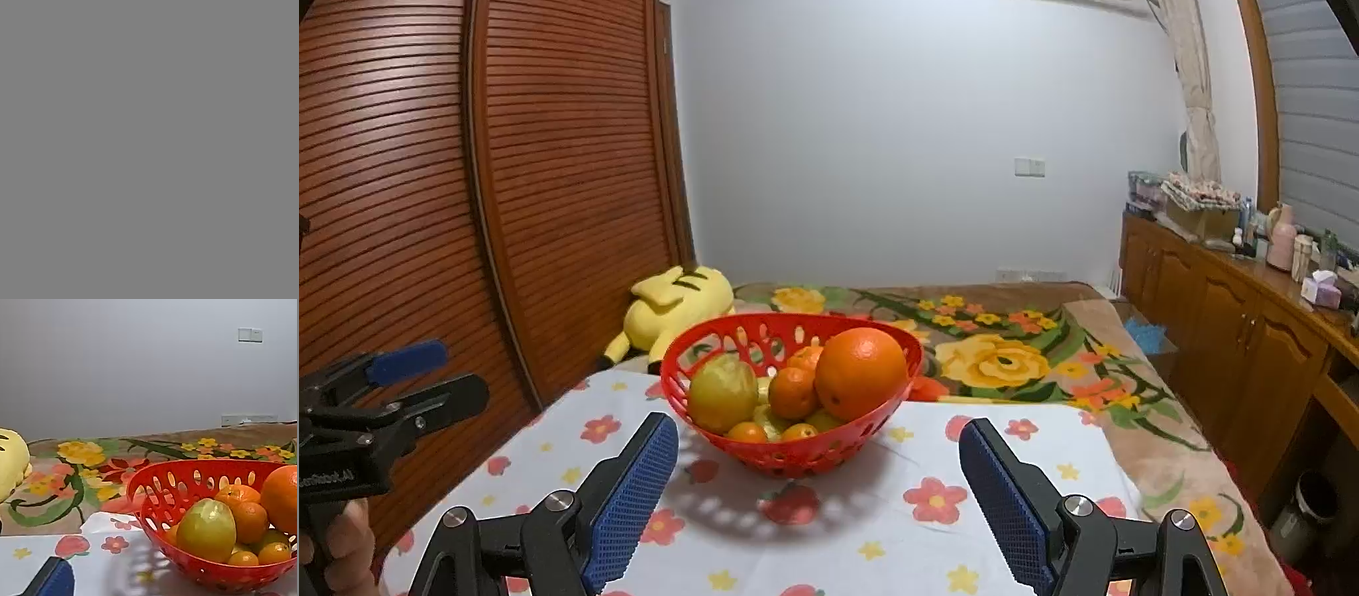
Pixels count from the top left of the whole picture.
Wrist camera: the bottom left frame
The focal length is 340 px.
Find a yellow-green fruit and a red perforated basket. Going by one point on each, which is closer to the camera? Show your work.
Yellow-green fruit: at (207, 530), depth: about 31.0 cm
Red perforated basket: at (153, 489), depth: about 43.0 cm
Compare the depths: 31.0 < 43.0
Closer to the camera: yellow-green fruit
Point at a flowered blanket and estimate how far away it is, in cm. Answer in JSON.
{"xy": [88, 459], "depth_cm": 129.1}
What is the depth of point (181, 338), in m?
2.036
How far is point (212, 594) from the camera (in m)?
0.364
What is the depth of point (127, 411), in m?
2.173
